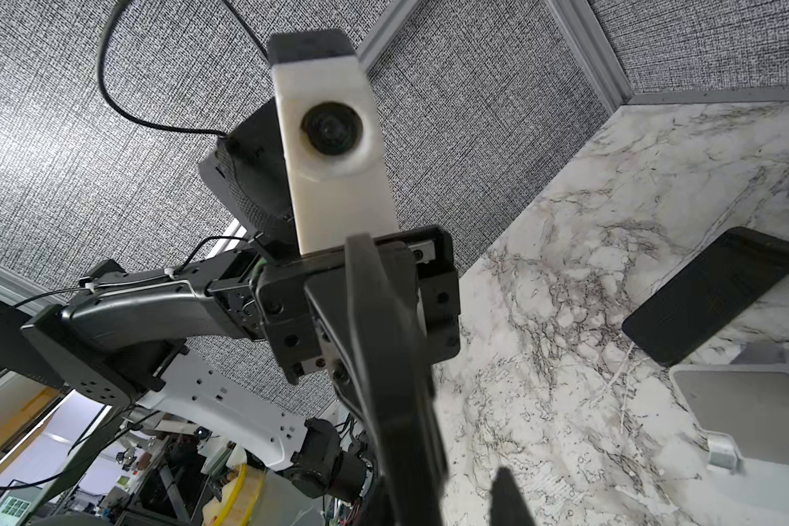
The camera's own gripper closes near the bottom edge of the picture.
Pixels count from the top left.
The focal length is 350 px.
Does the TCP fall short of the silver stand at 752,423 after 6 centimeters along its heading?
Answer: yes
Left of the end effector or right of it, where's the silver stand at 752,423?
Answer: right
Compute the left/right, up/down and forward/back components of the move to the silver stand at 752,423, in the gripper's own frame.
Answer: right 21.1 centimeters; down 8.2 centimeters; forward 10.1 centimeters
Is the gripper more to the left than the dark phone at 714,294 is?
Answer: yes
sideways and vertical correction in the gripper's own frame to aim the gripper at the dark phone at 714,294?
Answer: right 27.5 centimeters; down 6.0 centimeters
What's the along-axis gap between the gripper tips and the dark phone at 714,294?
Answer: around 23.0 centimeters
